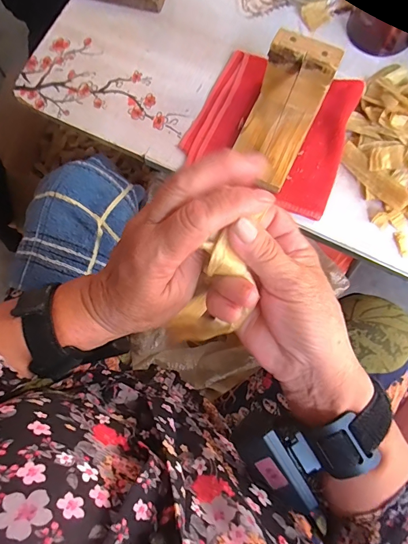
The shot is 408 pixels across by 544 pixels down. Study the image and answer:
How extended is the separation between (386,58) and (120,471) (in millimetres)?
480

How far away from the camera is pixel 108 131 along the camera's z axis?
0.405 metres

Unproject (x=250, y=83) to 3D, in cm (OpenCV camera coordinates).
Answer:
(5.0, -20.3, 40.1)

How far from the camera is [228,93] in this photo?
40.2 centimetres

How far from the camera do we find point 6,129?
2.567 ft

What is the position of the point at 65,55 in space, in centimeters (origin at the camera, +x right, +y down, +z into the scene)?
(-16.1, -25.1, 43.0)

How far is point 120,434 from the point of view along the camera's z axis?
0.244 meters

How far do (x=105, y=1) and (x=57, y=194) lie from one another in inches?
9.91

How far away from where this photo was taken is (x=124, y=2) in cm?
43.8

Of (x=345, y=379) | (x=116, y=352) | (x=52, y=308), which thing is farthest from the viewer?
(x=116, y=352)

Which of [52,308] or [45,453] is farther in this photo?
[52,308]

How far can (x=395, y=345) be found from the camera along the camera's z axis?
1.145 feet

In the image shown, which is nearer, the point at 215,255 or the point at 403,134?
the point at 215,255

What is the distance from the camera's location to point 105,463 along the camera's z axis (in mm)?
203

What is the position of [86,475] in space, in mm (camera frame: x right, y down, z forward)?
(-58, 101, 184)

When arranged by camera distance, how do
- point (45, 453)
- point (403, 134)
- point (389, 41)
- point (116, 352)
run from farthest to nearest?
point (389, 41), point (403, 134), point (116, 352), point (45, 453)

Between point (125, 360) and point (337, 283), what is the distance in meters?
0.326

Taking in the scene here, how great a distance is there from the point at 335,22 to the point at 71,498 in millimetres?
517

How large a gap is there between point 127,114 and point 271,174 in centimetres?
17.6

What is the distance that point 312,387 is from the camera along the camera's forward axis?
236mm

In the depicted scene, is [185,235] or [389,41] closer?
[185,235]

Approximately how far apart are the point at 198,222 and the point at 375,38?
36.3 centimetres

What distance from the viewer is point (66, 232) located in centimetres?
39.1
